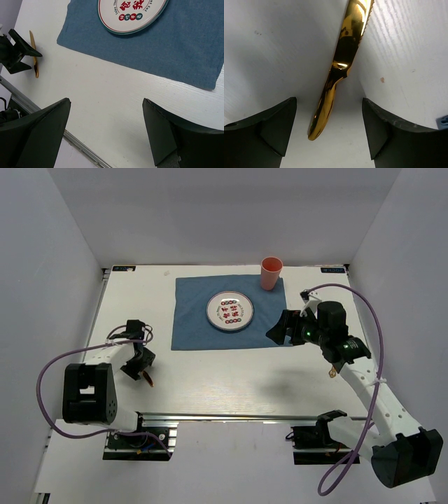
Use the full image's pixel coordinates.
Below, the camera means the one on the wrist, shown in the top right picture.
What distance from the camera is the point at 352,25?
10.6 cm

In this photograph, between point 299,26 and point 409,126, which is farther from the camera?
point 299,26

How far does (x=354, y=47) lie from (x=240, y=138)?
98 mm

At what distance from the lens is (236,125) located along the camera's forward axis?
74mm

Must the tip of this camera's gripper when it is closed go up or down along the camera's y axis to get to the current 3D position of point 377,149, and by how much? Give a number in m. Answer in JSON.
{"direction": "down", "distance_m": 0.028}

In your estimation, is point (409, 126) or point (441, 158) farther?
point (409, 126)

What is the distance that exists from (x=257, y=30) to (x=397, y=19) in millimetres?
113

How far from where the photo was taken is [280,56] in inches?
4.91

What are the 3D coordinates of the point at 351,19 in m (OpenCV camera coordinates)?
(0.014, -0.050, 0.104)

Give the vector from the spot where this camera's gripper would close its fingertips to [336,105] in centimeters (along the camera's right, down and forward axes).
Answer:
(0.9, 0.5, 0.3)

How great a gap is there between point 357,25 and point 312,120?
115 millimetres

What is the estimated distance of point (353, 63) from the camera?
0.414 ft

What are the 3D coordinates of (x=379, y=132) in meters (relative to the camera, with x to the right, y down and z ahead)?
(0.031, 0.032, 0.093)

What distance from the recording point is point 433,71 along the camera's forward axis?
128mm

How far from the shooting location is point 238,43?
4.70 inches

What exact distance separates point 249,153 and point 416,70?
0.469 ft

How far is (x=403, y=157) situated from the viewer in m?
0.064

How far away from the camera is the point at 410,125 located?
7.4 centimetres

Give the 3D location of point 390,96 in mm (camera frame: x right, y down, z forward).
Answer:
(60, 12, 144)

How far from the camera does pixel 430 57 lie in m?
0.120

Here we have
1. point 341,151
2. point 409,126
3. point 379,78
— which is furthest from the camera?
point 341,151

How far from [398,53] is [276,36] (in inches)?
4.17

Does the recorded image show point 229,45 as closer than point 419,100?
Yes

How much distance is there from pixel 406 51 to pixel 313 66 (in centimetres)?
8.4

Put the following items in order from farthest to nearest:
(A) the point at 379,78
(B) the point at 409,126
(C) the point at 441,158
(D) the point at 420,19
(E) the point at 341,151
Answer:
(E) the point at 341,151
(A) the point at 379,78
(D) the point at 420,19
(B) the point at 409,126
(C) the point at 441,158

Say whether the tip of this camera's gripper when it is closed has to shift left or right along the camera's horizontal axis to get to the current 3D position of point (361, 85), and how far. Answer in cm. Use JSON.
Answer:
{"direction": "right", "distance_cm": 3.4}

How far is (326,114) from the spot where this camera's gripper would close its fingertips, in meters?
0.016
